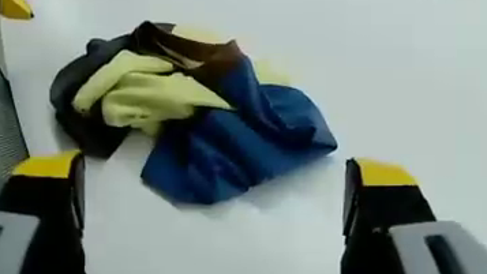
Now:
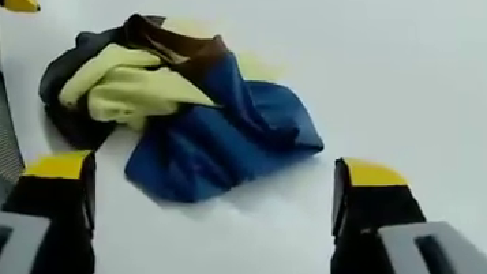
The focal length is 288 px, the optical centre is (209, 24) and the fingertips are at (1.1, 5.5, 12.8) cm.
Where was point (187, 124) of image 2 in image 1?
[205, 127]
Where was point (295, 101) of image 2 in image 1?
[307, 102]
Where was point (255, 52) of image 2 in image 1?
[266, 57]
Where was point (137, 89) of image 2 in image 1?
[152, 94]
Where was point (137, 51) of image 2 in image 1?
[148, 57]
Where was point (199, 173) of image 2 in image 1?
[220, 175]
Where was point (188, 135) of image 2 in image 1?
[207, 138]
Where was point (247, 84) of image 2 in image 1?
[263, 87]
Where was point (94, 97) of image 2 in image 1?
[109, 103]
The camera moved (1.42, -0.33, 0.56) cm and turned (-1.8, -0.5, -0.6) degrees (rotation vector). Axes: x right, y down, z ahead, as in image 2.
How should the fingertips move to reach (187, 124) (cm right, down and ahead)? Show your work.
In image 1: (205, 127)
Lens distortion: small
With the camera's turn undone = (205, 127) rotated by (1.8, 0.5, 0.6) degrees = (207, 117)
Parallax in x = 207 − 187 = 20 px
Pixels from centre = 207 − 209 = -2 px
Depth = (focal length × move right − pixels from centre × move ahead) ÷ parallax = (288 × 1.42 − (-2) × 0.56) ÷ 20 = (408.96 − (-1.12)) ÷ 20 = 410.08 ÷ 20 = 20.5 cm
Right of the camera ≈ -1.6 cm
Down from the camera ≈ 7.5 cm
Offset = (right, down, depth) − fingertips = (-1.6, 7.5, 20.5) − (1.1, 5.5, 12.8) = (-2.7, 2.0, 7.7) cm
Between the fingers? no
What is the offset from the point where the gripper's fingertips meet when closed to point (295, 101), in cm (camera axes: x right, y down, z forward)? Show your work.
In image 1: (307, 102)
Lens distortion: too large to triangulate
Depth ≈ 21.3 cm
Right of the camera ≈ 6.7 cm
Down from the camera ≈ 6.0 cm
Offset = (right, down, depth) − fingertips = (6.7, 6.0, 21.3) − (1.1, 5.5, 12.8) = (5.6, 0.5, 8.5) cm
Between the fingers? no
